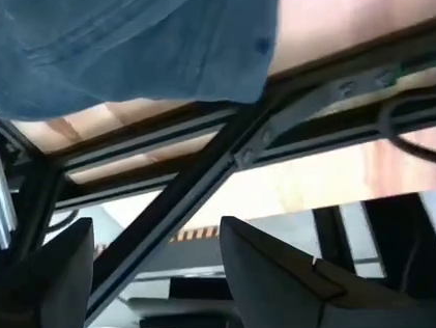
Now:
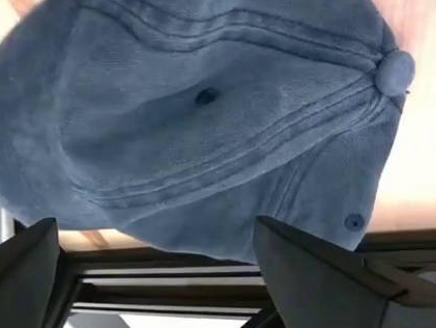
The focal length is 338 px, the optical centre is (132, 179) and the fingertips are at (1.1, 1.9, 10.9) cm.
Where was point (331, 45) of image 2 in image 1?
out of view
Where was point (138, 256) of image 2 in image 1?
[106, 140]
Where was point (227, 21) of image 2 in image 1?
out of view
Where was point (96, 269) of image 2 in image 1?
[72, 159]
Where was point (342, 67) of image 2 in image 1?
out of view
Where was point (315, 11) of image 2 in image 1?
out of view
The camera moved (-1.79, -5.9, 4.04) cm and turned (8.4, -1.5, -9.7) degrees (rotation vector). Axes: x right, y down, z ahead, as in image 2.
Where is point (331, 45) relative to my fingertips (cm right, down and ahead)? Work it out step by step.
In image 1: out of view, so can't triangulate
Depth by eye: about 13.4 cm
Right of the camera = (x - centre x) * depth / focal length = (331 - 132) * 13.4 / 338 = 7.9 cm
Down from the camera = (y - centre y) * depth / focal length = (45 - 179) * 13.4 / 338 = -5.3 cm
Offset = (right, down, depth) - fingertips = (7.9, -5.3, 13.4) - (1.1, 1.9, 10.9) = (6.8, -7.2, 2.5) cm
Between the fingers? no
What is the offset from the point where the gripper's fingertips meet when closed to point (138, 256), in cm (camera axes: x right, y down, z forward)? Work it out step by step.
In image 1: (106, 140)
Lens distortion: small
Without the rotation = (106, 140) rotated by (-8.4, 1.5, 9.7) degrees = (118, 186)
Shift in y = 186 - 256 = -70 px
Pixels from centre = 186 - 179 = 7 px
Depth = (focal length * move down - pixels from centre * move ahead) / shift = (338 * (-5.9) - 7 * 4.04) / (-70) = (-1994.2 - 28.28) / (-70) = -2022.48 / (-70) = 28.9 cm
Right of the camera = (x - centre x) * depth / focal length = (138 - 132) * 28.9 / 338 = 0.5 cm
Down from the camera = (y - centre y) * depth / focal length = (256 - 179) * 28.9 / 338 = 6.6 cm
Offset = (right, down, depth) - fingertips = (0.5, 6.6, 28.9) - (1.1, 1.9, 10.9) = (-0.6, 4.7, 18.0) cm
Between the fingers? no
